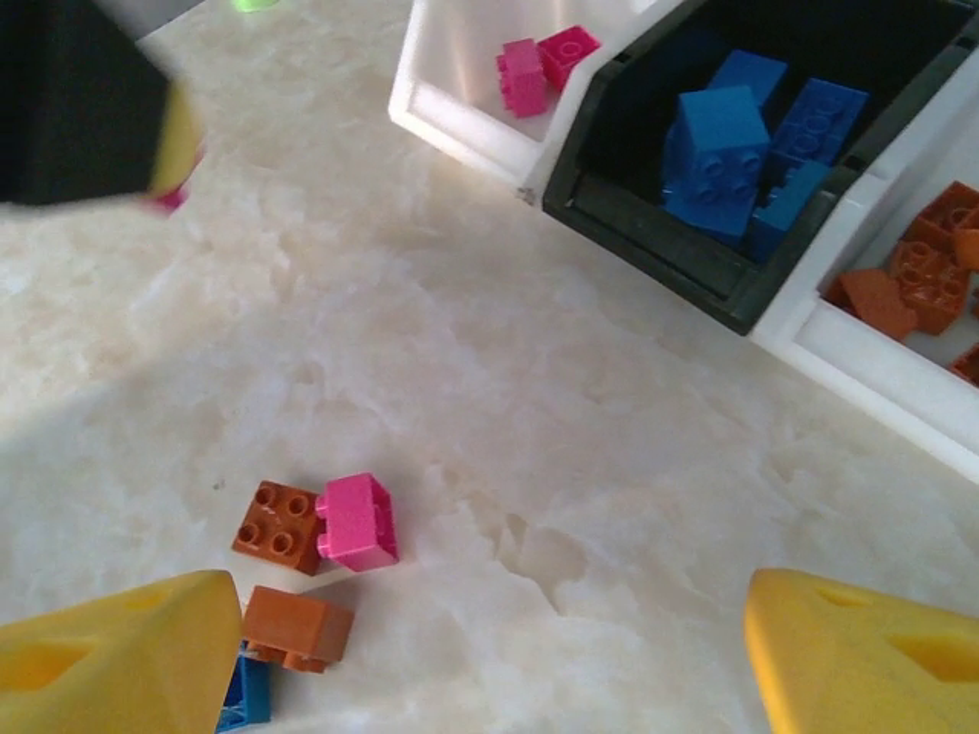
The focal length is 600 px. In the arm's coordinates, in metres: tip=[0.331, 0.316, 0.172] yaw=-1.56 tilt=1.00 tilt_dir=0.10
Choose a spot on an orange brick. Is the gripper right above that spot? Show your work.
Orange brick: pixel (280, 528)
Spot straight below the gripper: (548, 679)
Offset right in the image ≈ -0.107 m
Offset up in the image ≈ 0.057 m
Image right, in the arm's axes = (cos(yaw), sin(yaw)) = (cos(-1.56), sin(-1.56)) = (0.011, -1.000)
Image up, in the arm's axes = (-sin(yaw), cos(yaw)) = (1.000, 0.011)
Move = offset right × image right + offset up × image up = -0.107 × (0.011, -1.000) + 0.057 × (1.000, 0.011) = (0.056, 0.108) m
New position = tip + move = (0.331, 0.316) + (0.056, 0.108) = (0.387, 0.424) m
Distance to move = √(0.056² + 0.108²) = 0.122 m
Lined up (within 0.02 m)? 0.122 ≥ 0.02, so no
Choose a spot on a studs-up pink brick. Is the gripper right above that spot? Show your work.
Studs-up pink brick: pixel (358, 539)
Spot straight below the gripper: (548, 679)
Offset right in the image ≈ -0.068 m
Offset up in the image ≈ 0.048 m
Image right, in the arm's axes = (cos(yaw), sin(yaw)) = (cos(-1.56), sin(-1.56)) = (0.011, -1.000)
Image up, in the arm's axes = (-sin(yaw), cos(yaw)) = (1.000, 0.011)
Move = offset right × image right + offset up × image up = -0.068 × (0.011, -1.000) + 0.048 × (1.000, 0.011) = (0.047, 0.069) m
New position = tip + move = (0.331, 0.316) + (0.047, 0.069) = (0.378, 0.385) m
Distance to move = √(0.047² + 0.069²) = 0.083 m
Lined up (within 0.02 m)? 0.083 ≥ 0.02, so no
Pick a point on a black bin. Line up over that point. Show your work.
Black bin: pixel (895, 49)
Spot straight below the gripper: (548, 679)
Offset right in the image ≈ 0.190 m
Offset up in the image ≈ 0.270 m
Image right, in the arm's axes = (cos(yaw), sin(yaw)) = (cos(-1.56), sin(-1.56)) = (0.011, -1.000)
Image up, in the arm's axes = (-sin(yaw), cos(yaw)) = (1.000, 0.011)
Move = offset right × image right + offset up × image up = 0.190 × (0.011, -1.000) + 0.270 × (1.000, 0.011) = (0.272, -0.187) m
New position = tip + move = (0.331, 0.316) + (0.272, -0.187) = (0.603, 0.129) m
Distance to move = √(0.272² + (-0.187)²) = 0.330 m
Lined up already (within 0.02 m)? 0.330 ≥ 0.02, so no
